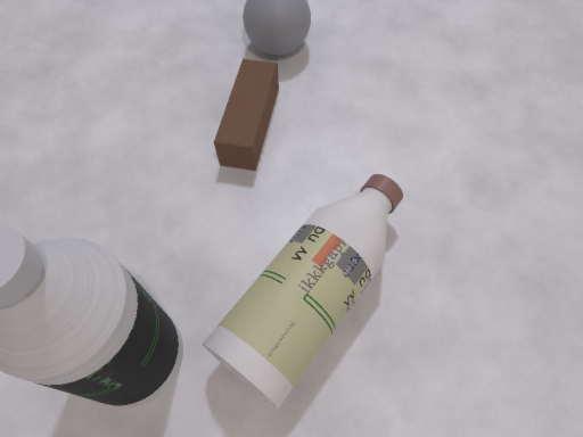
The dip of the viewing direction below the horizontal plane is 62 degrees.
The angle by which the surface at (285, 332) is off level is 22 degrees.
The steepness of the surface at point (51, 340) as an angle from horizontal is 58 degrees.
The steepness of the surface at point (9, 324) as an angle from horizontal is 58 degrees.
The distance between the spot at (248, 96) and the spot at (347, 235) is 16.9cm.
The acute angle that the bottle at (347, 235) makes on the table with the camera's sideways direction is 53 degrees.
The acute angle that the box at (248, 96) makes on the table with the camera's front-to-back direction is 13 degrees.
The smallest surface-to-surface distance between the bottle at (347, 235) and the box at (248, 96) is 7.8cm.
